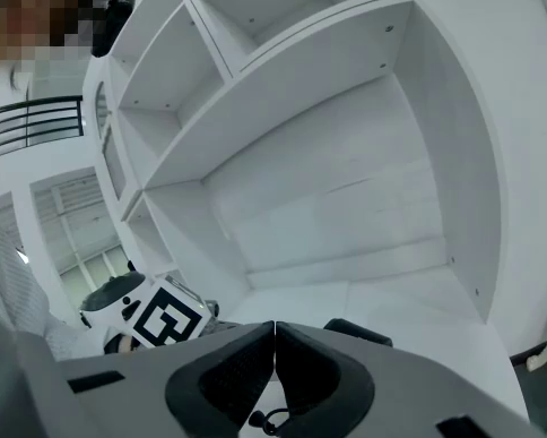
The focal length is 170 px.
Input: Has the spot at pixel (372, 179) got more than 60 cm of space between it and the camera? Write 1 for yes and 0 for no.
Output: 0
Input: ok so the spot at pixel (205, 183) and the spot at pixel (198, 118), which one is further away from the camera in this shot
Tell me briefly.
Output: Probably the spot at pixel (205, 183).
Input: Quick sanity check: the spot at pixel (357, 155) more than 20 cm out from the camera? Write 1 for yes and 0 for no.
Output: 1
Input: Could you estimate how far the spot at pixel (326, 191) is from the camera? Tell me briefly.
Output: Roughly 46.5 cm from the viewpoint.
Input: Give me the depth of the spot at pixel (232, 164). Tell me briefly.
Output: 57.2 cm or so.
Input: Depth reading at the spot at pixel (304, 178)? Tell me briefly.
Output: The camera is 48.1 cm from the spot at pixel (304, 178).
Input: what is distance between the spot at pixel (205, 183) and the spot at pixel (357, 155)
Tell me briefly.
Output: Somewhere around 53.1 cm.
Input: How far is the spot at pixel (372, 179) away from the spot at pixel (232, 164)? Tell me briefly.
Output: Looks like 43.4 cm.
